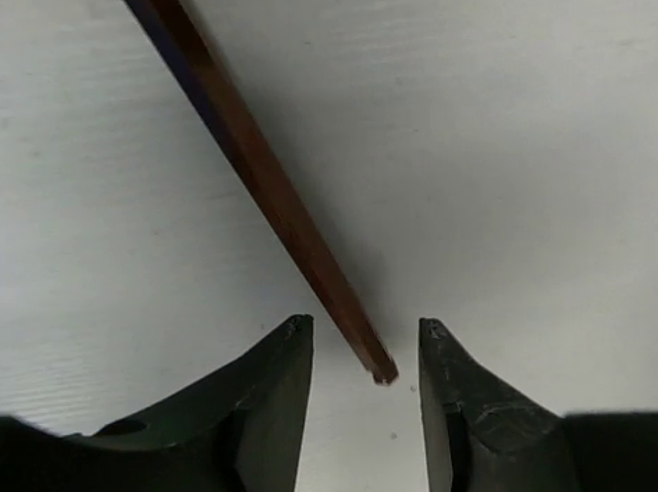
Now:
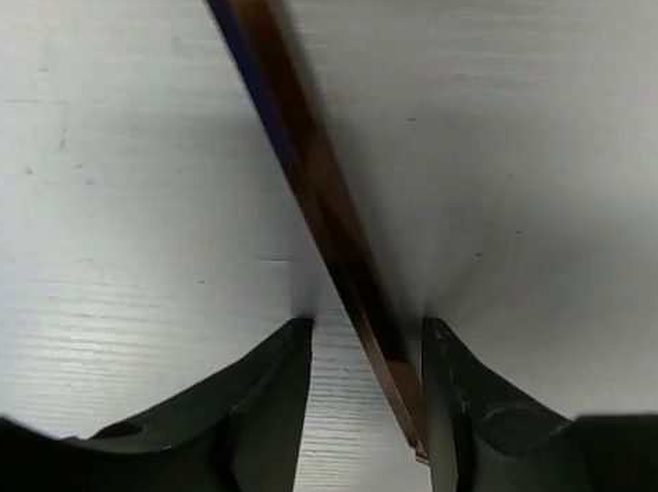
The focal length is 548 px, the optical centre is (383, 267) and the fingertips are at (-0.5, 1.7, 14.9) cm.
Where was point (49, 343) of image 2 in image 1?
[26, 329]
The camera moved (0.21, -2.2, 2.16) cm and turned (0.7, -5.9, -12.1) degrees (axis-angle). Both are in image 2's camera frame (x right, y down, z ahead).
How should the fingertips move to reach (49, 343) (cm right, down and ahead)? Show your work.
Match in image 1: (26, 329)
Lens distortion: small
With the camera's turn undone = (26, 329) rotated by (-0.7, 5.9, 12.1) degrees = (96, 266)
Disparity in y = 266 - 343 = -77 px
Pixels from centre = 266 - 267 = -1 px
Depth = (focal length · move down - pixels from centre · move ahead) / disparity = (548 · (-2.2) - (-1) · 2.16) / (-77) = (-1205.6 - (-2.16)) / (-77) = -1203.44 / (-77) = 15.6 cm
Right of the camera = (x - centre x) · depth / focal length = (49 - 383) · 15.6 / 548 = -9.5 cm
Down from the camera = (y - centre y) · depth / focal length = (343 - 267) · 15.6 / 548 = 2.2 cm
Offset = (right, down, depth) - fingertips = (-9.5, 2.2, 15.6) - (-0.5, 1.7, 14.9) = (-9.0, 0.5, 0.7) cm
Between the fingers? no
